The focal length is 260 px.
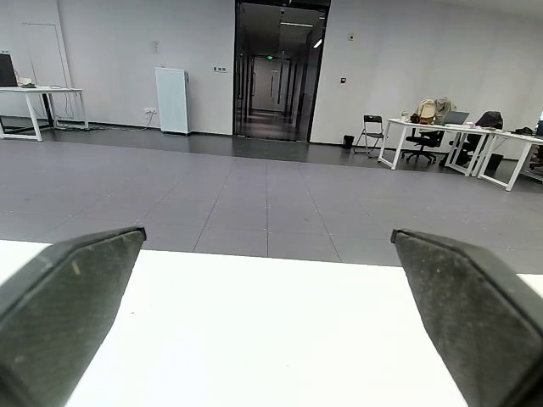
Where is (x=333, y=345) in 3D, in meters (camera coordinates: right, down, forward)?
(0.076, 0.151, 0.307)

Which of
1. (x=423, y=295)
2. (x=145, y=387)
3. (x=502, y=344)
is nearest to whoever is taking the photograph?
(x=502, y=344)

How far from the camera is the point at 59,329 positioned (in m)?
0.061

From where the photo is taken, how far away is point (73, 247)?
0.066m

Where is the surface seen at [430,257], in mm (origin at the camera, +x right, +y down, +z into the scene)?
(48, 12, 78)

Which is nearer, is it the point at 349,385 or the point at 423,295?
the point at 423,295

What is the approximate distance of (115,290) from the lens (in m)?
0.083

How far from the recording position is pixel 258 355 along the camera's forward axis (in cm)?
28.5

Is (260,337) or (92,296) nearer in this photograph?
(92,296)

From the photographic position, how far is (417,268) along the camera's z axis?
8.3cm

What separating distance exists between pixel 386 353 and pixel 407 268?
0.897ft

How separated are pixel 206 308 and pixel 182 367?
0.078 m

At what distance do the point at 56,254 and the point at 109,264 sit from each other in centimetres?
1.9

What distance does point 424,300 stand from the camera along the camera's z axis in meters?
0.079

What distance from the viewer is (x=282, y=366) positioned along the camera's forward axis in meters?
0.276

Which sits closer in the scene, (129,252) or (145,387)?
(129,252)

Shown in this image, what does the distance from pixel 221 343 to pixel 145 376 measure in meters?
0.079

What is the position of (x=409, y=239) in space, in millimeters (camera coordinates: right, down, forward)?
(47, 7, 87)

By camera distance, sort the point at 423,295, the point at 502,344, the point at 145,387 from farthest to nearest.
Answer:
the point at 145,387
the point at 423,295
the point at 502,344

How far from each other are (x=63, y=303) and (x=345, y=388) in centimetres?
28.3

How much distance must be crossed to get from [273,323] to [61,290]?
11.51 inches

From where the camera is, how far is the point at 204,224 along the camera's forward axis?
1.677 meters

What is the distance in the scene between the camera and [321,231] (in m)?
1.705
